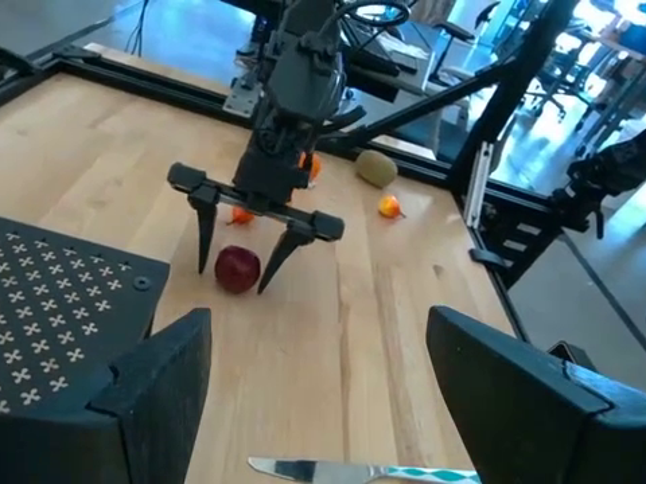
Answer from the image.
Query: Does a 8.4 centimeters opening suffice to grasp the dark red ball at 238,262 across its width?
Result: yes
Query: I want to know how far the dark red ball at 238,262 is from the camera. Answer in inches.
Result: 17.0 inches
